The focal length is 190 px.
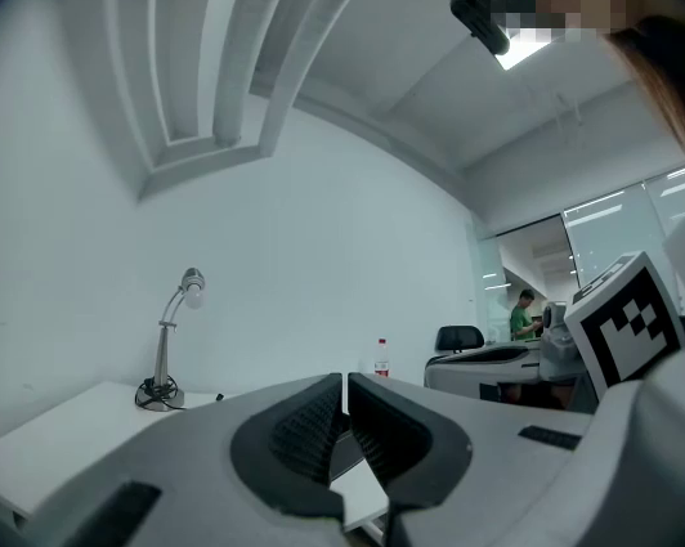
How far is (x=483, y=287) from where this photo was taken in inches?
65.95

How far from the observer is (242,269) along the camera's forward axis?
0.730 m

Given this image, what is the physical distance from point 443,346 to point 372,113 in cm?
226.9

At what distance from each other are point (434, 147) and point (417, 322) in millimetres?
2396

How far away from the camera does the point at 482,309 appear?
157.7cm

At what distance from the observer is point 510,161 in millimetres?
1960

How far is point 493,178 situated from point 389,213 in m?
2.252

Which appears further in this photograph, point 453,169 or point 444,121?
point 453,169

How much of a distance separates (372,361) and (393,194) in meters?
1.072

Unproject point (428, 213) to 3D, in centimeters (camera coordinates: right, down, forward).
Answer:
(68.0, -48.6, 144.1)

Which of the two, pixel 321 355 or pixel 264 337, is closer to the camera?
pixel 264 337

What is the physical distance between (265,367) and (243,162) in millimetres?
942

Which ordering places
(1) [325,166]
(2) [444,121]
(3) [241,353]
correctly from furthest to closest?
(2) [444,121] → (1) [325,166] → (3) [241,353]

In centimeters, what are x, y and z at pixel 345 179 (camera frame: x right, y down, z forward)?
(1.9, -56.5, 110.2)

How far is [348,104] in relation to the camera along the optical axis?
156.0cm

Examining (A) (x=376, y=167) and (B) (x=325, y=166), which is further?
(A) (x=376, y=167)

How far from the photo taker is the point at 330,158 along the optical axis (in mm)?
1085

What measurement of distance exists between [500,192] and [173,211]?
3271 mm

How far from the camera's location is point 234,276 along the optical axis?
710 millimetres

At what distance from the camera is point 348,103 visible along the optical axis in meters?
1.565

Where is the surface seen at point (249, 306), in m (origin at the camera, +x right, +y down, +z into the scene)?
(-0.365, 0.130, 0.710)

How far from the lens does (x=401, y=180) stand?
1373 millimetres

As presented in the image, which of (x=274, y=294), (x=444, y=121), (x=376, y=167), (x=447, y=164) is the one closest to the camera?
(x=274, y=294)
